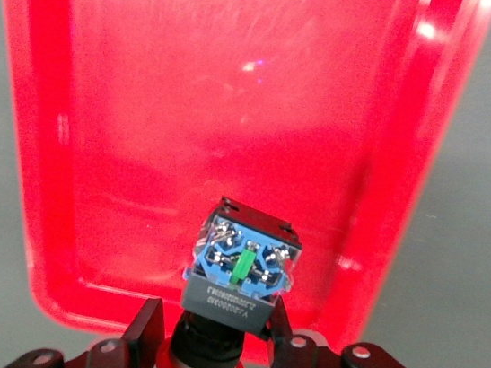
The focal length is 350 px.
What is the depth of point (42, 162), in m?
0.241
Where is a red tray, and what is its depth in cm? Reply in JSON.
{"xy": [296, 98], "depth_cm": 23.1}
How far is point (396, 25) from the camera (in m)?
0.210
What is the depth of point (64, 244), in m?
0.282
